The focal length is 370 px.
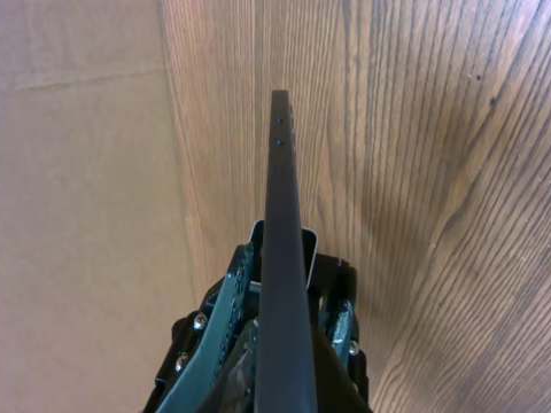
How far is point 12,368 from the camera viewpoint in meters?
0.494

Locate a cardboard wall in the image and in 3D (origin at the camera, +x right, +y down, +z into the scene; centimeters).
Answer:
[47,172], at (-25.1, -3.8, 42.3)

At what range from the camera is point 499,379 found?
304mm

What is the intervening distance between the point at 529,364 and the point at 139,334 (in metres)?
0.559

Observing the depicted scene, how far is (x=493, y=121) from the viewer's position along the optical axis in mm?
231

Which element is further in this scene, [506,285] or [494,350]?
[494,350]

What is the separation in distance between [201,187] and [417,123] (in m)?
0.326

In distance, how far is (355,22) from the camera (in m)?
0.270

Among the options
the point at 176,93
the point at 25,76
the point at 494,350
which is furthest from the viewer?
the point at 176,93

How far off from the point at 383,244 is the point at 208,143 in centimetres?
25.1

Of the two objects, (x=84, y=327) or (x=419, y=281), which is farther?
(x=84, y=327)

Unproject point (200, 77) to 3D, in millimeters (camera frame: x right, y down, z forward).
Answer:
(-84, -146, 423)

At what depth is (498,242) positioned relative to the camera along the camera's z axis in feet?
0.852

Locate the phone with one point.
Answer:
[281, 207]

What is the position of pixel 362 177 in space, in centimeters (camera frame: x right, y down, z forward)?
(7.6, -2.6, 32.1)

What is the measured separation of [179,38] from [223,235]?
25.7 cm

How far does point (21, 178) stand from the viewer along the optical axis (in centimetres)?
40.7

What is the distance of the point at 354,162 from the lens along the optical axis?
0.321m

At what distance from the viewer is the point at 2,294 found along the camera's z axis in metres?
0.446
